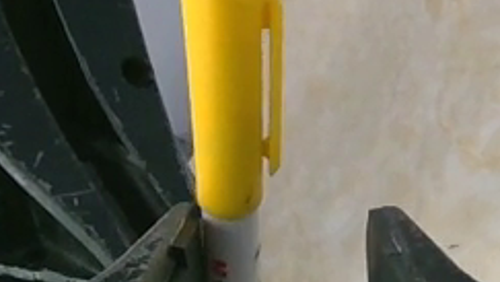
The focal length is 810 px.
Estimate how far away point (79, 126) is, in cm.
19.5
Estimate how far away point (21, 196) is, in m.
0.197
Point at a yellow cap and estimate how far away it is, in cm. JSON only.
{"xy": [231, 5], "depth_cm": 11.1}
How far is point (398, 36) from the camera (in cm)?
55.5
